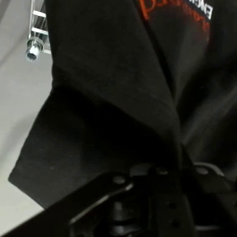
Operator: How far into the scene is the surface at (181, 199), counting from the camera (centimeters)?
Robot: 10.3 centimeters, roughly.
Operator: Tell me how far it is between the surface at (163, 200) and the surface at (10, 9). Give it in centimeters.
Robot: Close to 115.9 centimeters.
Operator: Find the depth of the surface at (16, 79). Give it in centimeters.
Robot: Estimated at 90.6 centimeters.
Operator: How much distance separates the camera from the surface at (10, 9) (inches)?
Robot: Its depth is about 43.8 inches.
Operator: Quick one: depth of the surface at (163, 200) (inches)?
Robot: It's about 4.1 inches away.
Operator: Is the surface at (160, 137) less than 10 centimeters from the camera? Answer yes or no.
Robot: no
